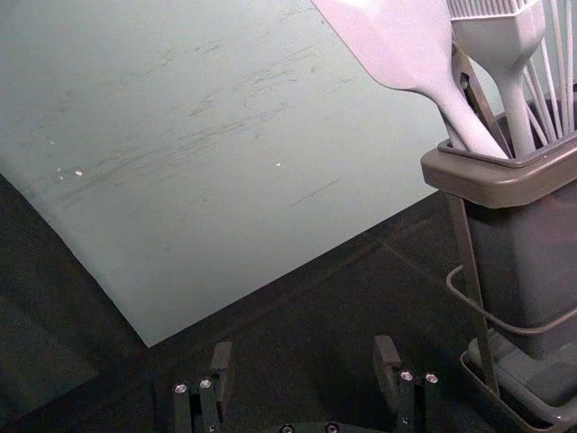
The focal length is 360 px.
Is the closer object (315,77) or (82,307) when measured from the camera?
(82,307)

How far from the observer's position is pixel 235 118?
2.138 ft

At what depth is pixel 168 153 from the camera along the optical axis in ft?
2.07

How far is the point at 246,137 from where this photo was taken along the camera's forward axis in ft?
2.19

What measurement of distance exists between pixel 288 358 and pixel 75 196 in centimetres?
48.8

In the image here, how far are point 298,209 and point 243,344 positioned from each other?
41.9 cm

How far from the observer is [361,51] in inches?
5.67

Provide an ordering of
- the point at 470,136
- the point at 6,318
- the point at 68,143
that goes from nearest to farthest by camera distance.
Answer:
the point at 470,136 → the point at 6,318 → the point at 68,143

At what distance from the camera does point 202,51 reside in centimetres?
60.0

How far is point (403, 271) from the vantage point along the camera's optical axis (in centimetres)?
36.4

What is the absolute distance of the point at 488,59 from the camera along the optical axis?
0.14 m

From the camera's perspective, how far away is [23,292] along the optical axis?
540 millimetres

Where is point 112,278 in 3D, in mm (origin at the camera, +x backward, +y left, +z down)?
(-664, 334, 126)

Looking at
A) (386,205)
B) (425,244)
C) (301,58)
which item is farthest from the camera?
(386,205)

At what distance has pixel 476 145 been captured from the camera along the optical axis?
153 mm

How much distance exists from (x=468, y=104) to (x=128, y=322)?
704mm

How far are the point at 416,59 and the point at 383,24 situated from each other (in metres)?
0.02

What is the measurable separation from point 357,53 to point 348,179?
629 millimetres

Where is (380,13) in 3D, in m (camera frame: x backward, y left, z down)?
(-0.136, -0.035, -0.076)

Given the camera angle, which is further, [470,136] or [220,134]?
[220,134]

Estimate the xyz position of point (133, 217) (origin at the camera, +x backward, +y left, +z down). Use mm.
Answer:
(-645, 285, 12)

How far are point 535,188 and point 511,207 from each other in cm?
1.4
